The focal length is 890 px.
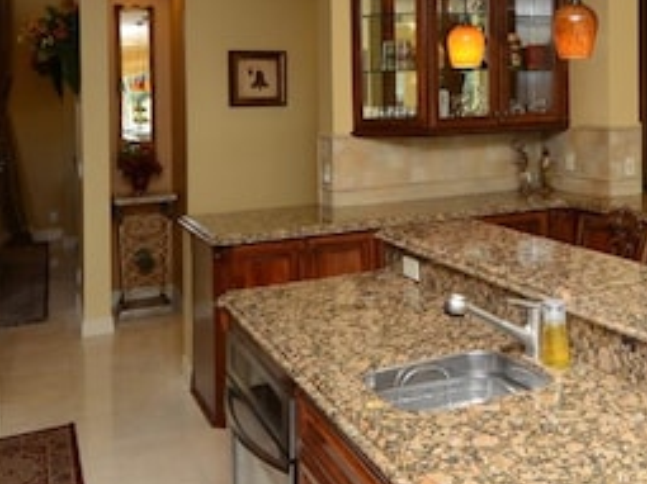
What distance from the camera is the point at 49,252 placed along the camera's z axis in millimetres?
9844

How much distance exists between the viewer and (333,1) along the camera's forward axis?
496 centimetres

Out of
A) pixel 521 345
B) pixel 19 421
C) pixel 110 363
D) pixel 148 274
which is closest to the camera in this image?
pixel 521 345

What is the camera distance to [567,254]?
2.63 metres

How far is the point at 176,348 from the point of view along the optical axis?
6.00 m

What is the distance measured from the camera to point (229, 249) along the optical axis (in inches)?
171

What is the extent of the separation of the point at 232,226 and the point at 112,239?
2.47 meters

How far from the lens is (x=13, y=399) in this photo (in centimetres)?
516

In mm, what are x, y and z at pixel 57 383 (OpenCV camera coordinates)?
(-1457, 790, 5392)

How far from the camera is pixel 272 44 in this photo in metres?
6.36

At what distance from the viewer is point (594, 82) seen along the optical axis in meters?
5.02

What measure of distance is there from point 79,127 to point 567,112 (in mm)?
3211

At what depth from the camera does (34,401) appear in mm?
5098

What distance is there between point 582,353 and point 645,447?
20.7 inches

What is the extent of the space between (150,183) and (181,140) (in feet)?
3.26

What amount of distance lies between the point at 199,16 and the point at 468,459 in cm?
511

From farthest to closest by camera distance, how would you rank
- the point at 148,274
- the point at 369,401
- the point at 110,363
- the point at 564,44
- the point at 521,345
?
the point at 148,274, the point at 110,363, the point at 564,44, the point at 521,345, the point at 369,401

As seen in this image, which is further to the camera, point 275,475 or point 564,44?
point 564,44

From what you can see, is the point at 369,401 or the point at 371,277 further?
the point at 371,277

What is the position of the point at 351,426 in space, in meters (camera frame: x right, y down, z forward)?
(0.06, 0.36, 1.77)

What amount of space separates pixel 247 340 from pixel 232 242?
1745 mm

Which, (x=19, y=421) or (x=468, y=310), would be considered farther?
(x=19, y=421)

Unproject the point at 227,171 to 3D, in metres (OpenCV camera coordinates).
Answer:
(-0.64, -0.50, 6.36)
